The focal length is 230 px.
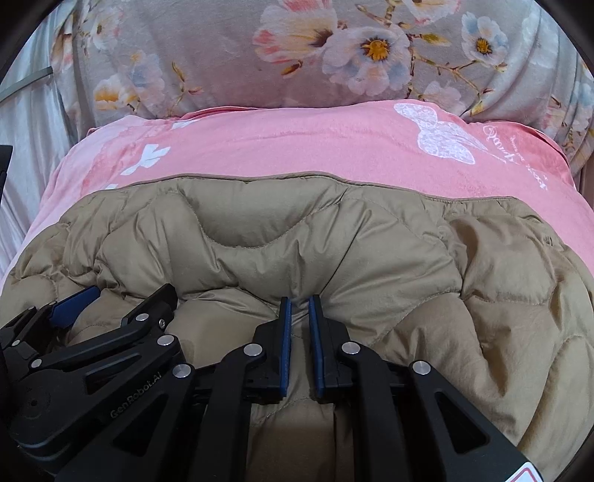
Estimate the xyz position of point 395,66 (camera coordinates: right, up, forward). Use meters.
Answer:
(0.229, 0.431, 0.383)

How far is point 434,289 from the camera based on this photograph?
9.6 cm

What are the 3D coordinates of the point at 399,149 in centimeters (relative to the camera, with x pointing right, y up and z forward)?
(14.8, 14.6, 29.5)

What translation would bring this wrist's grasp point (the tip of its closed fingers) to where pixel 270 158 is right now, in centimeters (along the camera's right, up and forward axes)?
(-4.0, 16.2, 17.4)

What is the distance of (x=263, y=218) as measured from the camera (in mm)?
120

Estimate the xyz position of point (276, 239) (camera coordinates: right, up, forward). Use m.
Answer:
(-0.012, 0.005, 0.123)

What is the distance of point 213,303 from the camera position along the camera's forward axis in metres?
0.117

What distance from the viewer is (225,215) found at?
0.121m

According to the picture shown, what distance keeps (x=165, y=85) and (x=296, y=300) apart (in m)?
0.667

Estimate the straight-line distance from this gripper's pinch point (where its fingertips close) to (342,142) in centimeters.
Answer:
27.7

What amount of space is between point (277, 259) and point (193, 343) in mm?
59

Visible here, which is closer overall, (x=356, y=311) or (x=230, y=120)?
(x=356, y=311)

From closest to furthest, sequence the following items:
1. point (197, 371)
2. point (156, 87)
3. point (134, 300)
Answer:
1. point (197, 371)
2. point (134, 300)
3. point (156, 87)

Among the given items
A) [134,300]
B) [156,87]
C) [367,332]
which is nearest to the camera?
[367,332]

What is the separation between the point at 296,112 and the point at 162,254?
40.8 cm

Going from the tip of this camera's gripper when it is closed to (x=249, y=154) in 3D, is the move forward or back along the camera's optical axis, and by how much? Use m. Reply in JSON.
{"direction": "forward", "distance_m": 0.192}

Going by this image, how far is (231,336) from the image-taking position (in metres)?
0.102

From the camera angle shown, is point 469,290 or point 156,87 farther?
point 156,87

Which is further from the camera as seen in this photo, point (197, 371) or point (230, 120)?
point (230, 120)

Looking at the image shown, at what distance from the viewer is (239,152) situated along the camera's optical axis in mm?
331

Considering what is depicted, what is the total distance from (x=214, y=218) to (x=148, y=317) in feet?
0.211

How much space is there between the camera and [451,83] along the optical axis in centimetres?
37.4

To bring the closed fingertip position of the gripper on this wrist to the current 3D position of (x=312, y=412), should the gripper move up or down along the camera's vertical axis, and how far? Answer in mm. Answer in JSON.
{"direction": "down", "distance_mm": 25}

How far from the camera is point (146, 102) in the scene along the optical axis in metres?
0.468

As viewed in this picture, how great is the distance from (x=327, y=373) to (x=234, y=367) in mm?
30

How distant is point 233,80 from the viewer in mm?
430

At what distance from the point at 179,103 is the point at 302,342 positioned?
0.685 m
